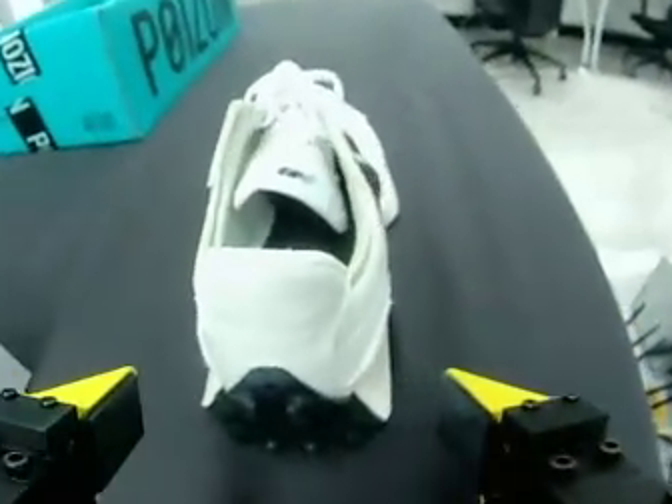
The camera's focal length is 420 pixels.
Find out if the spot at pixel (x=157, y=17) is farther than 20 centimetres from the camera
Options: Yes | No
Yes
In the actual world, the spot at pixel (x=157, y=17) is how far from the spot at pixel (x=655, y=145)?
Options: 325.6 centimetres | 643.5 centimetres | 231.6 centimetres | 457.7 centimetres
231.6 centimetres
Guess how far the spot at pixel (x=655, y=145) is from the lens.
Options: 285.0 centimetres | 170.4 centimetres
170.4 centimetres
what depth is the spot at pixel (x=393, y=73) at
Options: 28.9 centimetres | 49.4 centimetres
49.4 centimetres
